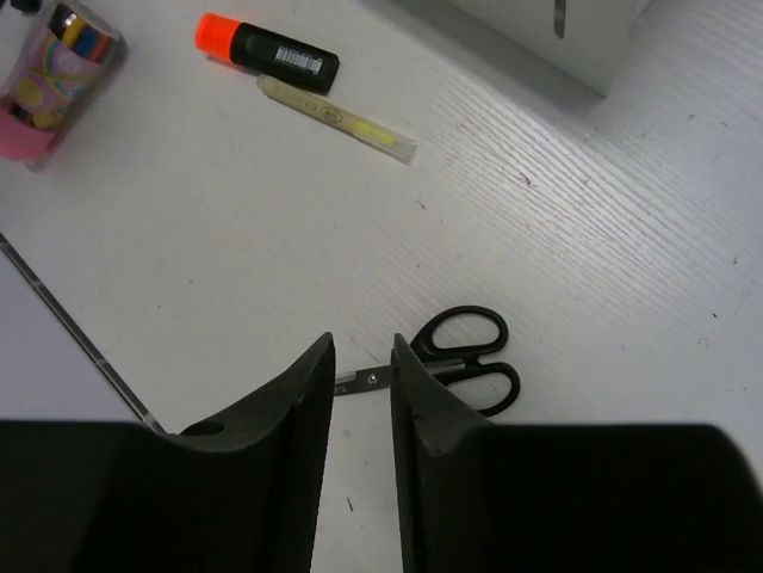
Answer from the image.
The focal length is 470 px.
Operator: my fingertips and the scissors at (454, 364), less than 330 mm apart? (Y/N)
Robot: Y
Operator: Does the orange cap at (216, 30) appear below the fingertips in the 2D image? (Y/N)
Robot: N
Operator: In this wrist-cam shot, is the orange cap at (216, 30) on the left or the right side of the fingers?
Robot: left
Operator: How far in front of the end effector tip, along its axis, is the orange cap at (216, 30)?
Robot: 9.8 in
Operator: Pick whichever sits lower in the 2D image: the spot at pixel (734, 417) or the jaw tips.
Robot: the spot at pixel (734, 417)
